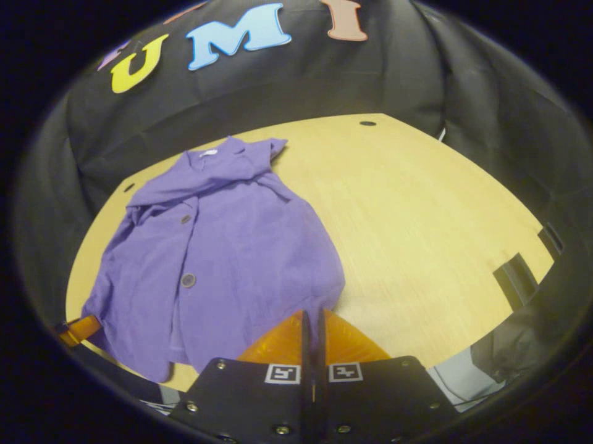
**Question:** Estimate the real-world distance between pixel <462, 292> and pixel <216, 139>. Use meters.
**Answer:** ~0.804 m

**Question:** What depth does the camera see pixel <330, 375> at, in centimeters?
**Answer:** Around 5.7 cm.

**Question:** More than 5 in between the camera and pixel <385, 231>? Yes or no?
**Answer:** yes

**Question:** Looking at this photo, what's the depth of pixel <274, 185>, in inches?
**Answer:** Approximately 12.1 in.

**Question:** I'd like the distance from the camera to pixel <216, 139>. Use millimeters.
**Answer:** Its depth is about 626 mm.

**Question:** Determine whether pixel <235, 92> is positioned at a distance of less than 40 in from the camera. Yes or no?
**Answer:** yes

